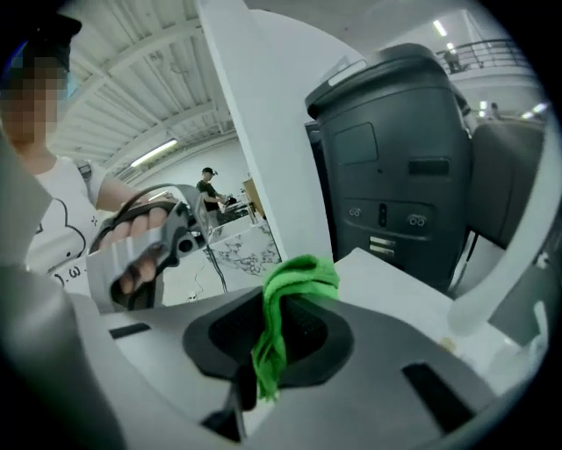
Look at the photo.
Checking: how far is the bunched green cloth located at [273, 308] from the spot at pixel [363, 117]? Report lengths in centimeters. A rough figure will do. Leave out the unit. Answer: 51
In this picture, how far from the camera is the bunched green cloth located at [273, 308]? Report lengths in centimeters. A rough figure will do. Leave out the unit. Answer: 9
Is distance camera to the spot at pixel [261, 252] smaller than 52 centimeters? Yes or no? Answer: No.
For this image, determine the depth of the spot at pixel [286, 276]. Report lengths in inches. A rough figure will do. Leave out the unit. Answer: 4
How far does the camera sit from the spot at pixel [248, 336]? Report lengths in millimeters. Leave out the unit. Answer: 78
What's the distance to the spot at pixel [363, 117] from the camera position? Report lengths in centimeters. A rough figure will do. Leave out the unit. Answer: 29
